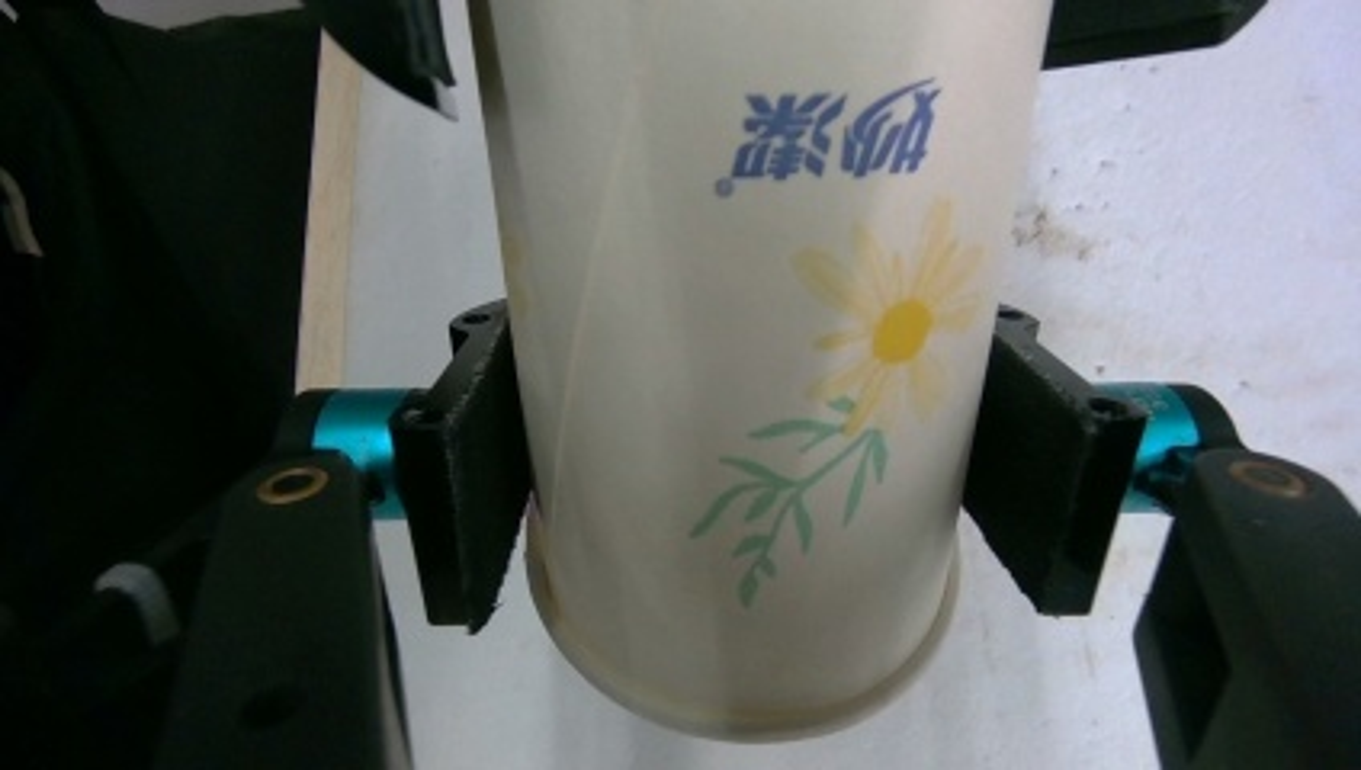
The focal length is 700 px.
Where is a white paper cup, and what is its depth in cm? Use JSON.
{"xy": [759, 152], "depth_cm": 6.2}
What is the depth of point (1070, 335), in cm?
17.4
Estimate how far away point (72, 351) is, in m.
0.250
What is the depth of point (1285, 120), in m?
0.194
